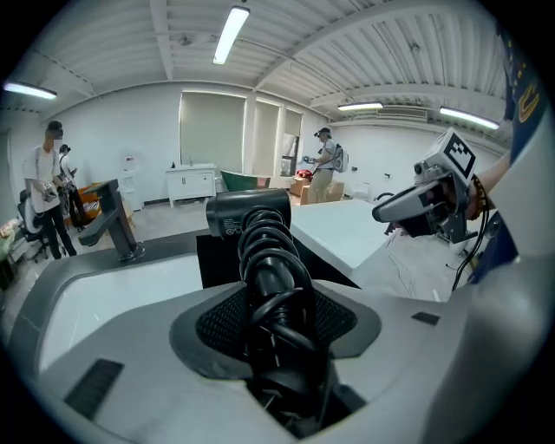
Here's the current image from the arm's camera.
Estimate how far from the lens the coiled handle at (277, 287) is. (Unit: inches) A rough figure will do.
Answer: 3 inches
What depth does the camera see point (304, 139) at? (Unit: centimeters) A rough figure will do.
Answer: 390 centimeters
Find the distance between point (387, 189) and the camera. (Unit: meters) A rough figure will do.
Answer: 3.26 meters
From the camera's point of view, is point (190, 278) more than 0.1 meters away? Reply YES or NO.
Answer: YES
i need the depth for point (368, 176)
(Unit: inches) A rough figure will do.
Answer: 145 inches
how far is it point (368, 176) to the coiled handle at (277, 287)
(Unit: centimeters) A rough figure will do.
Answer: 497 centimeters
